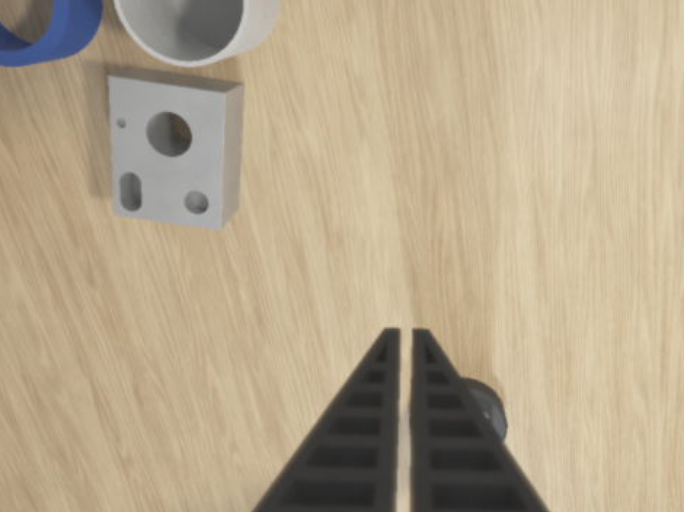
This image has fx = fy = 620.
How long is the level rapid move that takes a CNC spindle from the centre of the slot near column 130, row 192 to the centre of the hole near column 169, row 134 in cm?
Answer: 5.4
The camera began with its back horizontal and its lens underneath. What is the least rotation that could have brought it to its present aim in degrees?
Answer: 24
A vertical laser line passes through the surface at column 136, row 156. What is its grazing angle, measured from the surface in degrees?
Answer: 90
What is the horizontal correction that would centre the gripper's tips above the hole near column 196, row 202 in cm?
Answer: 16.2
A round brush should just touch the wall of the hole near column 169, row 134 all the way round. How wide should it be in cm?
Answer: 3.2
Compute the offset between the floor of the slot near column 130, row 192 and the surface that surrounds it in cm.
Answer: 2.3
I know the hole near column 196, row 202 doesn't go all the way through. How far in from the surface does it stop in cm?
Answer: 1.5
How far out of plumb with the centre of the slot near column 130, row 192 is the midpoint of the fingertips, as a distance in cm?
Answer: 20.6
